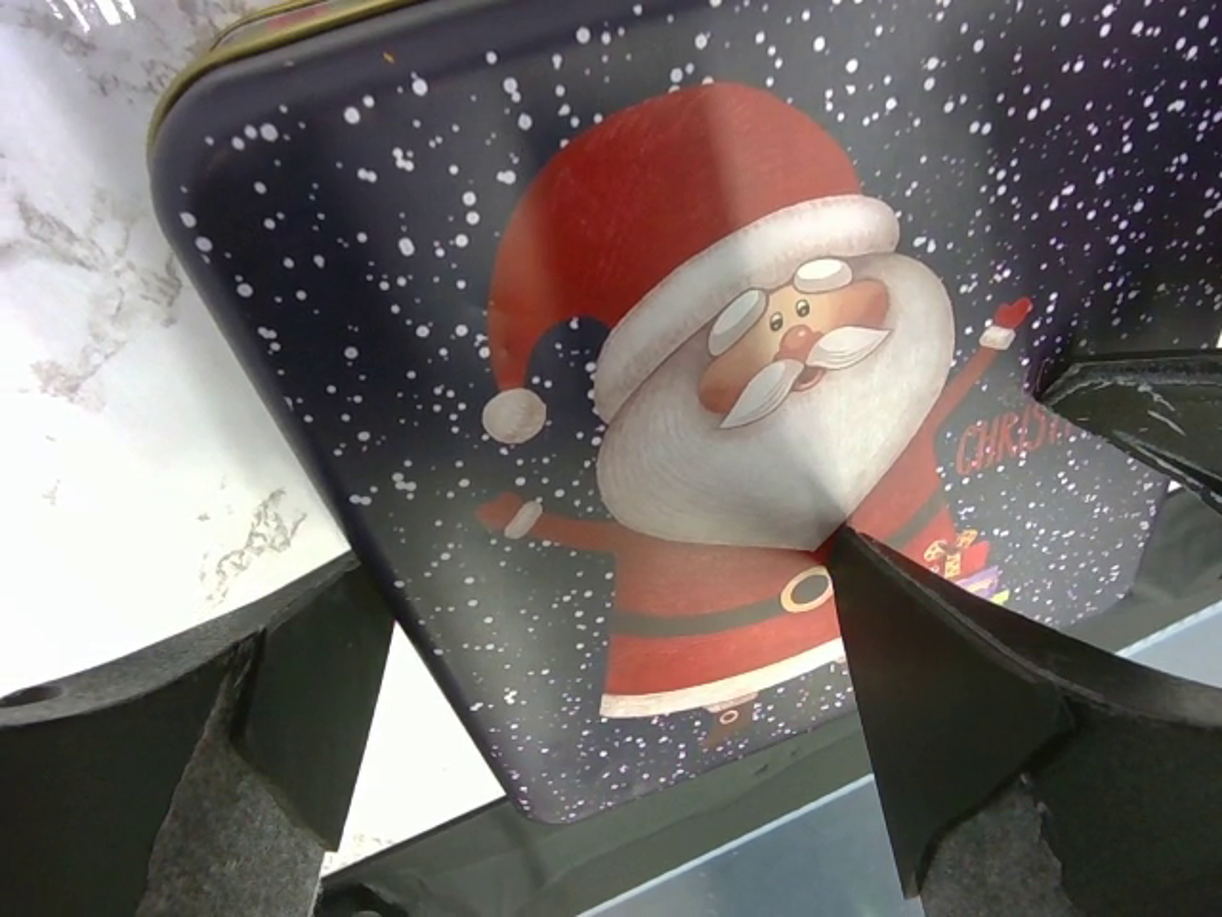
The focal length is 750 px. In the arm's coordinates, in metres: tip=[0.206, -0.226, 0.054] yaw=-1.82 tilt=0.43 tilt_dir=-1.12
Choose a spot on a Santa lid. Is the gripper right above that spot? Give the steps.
Santa lid: pixel (697, 199)
Spot straight below the gripper: (613, 555)
Error right in the image ≈ 0.006 m
Error up in the image ≈ 0.075 m
Image right, in the arm's axes = (cos(yaw), sin(yaw)) = (cos(-1.82), sin(-1.82)) = (-0.247, -0.969)
Image up, in the arm's axes = (-sin(yaw), cos(yaw)) = (0.969, -0.247)
Move = error right * image right + error up * image up = 0.006 * (-0.247, -0.969) + 0.075 * (0.969, -0.247) = (0.071, -0.024) m
New position = tip + move = (0.206, -0.226) + (0.071, -0.024) = (0.277, -0.250) m
Length of the move = sqrt(0.071^2 + (-0.024)^2) = 0.075 m
Lined up (within 0.02 m)? 0.075 >= 0.02, so no
